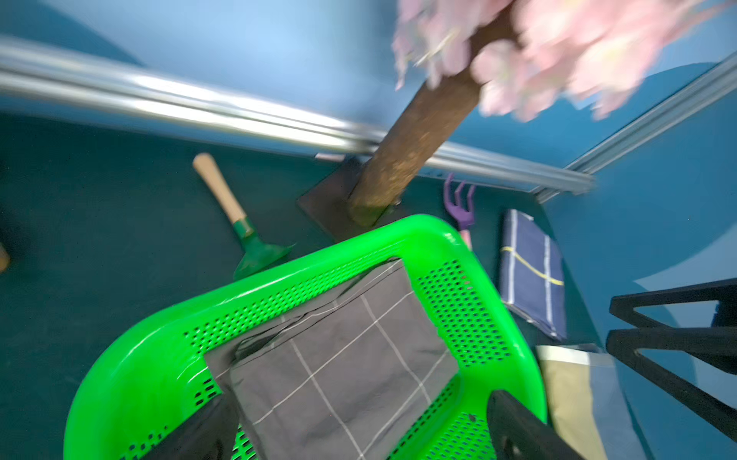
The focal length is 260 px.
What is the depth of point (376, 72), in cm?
30.9
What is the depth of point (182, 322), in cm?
17.5
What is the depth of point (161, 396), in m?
0.196
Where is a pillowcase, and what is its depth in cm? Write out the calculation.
Position in the image: (338, 370)
Endpoints: (245, 434), (437, 329)
Apparent size = √((437 − 245)² + (434 − 329)²) = 219 px
Real size ≈ 22.6 cm
Depth = focal length × real size / apparent size = 260 × 22.6 / 219 = 26.8 cm
